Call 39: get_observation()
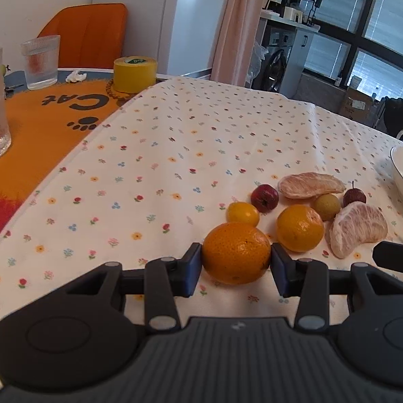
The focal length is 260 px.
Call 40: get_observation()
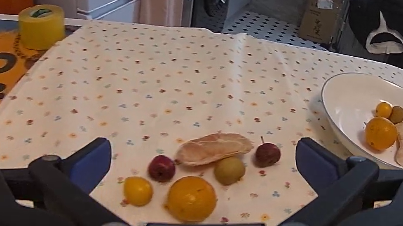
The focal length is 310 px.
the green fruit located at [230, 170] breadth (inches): 1.2
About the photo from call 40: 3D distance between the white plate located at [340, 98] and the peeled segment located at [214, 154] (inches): 8.6
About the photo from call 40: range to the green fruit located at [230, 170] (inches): 10.7
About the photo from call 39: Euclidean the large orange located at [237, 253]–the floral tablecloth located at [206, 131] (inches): 8.5
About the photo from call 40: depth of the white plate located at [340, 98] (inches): 15.7
